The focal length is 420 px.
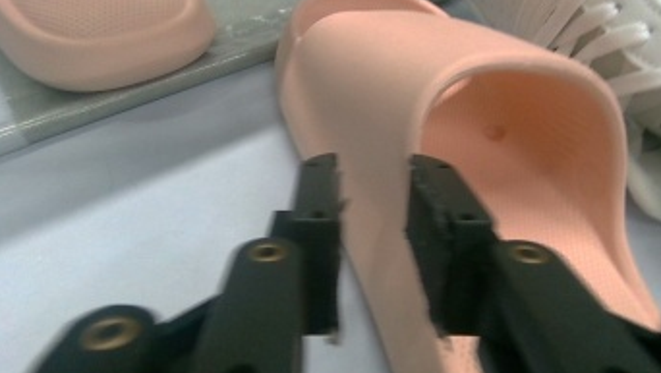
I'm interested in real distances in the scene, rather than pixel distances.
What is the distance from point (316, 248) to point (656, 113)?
0.611ft

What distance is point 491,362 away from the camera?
74mm

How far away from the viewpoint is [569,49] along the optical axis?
188mm

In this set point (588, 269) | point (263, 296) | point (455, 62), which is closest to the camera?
point (263, 296)

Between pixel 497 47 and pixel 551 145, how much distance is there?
0.223ft

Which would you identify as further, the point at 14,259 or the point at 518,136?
the point at 518,136

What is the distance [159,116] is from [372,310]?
0.130 metres

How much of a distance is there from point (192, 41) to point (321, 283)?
147mm

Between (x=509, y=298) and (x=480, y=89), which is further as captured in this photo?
(x=480, y=89)

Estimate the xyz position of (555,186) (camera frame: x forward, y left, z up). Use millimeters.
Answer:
(162, -89, 0)

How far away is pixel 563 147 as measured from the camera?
15.7 centimetres

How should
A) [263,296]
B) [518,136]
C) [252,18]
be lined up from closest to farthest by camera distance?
1. [263,296]
2. [518,136]
3. [252,18]

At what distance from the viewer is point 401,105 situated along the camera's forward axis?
0.346ft

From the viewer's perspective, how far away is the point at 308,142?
0.172m

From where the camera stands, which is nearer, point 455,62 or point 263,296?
point 263,296

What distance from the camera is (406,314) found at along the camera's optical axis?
0.121m

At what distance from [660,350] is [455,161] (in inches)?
4.84

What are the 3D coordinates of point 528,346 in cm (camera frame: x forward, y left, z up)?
(5.9, -2.9, -2.3)

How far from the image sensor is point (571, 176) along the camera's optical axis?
156 mm

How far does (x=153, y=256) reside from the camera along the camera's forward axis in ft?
0.513

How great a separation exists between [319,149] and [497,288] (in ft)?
0.339

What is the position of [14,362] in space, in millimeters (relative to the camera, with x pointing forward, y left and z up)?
(131, 98, -55)

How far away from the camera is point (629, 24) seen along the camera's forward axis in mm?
160
